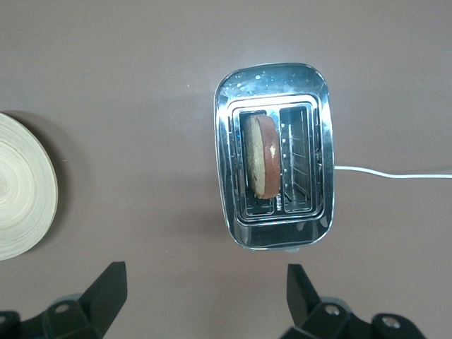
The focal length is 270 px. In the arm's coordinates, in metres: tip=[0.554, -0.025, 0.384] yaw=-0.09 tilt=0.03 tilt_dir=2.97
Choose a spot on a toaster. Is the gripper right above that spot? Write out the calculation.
Toaster: pixel (287, 92)
Where the gripper would land: (222, 197)
Offset right in the image: about 0.085 m
Offset up in the image: about 0.137 m
Image right, in the arm's axes = (cos(yaw), sin(yaw)) = (cos(-0.09), sin(-0.09)) = (0.996, -0.090)
Image up, in the arm's axes = (-sin(yaw), cos(yaw)) = (0.090, 0.996)
Move = offset right * image right + offset up * image up = 0.085 * (0.996, -0.090) + 0.137 * (0.090, 0.996) = (0.097, 0.129) m
Goal = tip + move = (0.554, -0.025) + (0.097, 0.129) = (0.651, 0.104) m
Distance to move = sqrt(0.097^2 + 0.129^2) = 0.161 m
Lined up (within 0.02 m)? 0.161 >= 0.02, so no
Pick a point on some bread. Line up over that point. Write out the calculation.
Bread: pixel (261, 134)
Where the gripper would land: (222, 197)
Offset right in the image: about 0.048 m
Offset up in the image: about 0.084 m
Image right, in the arm's axes = (cos(yaw), sin(yaw)) = (cos(-0.09), sin(-0.09)) = (0.996, -0.090)
Image up, in the arm's axes = (-sin(yaw), cos(yaw)) = (0.090, 0.996)
Move = offset right * image right + offset up * image up = 0.048 * (0.996, -0.090) + 0.084 * (0.090, 0.996) = (0.055, 0.079) m
Goal = tip + move = (0.554, -0.025) + (0.055, 0.079) = (0.609, 0.054) m
Distance to move = sqrt(0.055^2 + 0.079^2) = 0.096 m
Lined up already (within 0.02 m)? 0.096 >= 0.02, so no
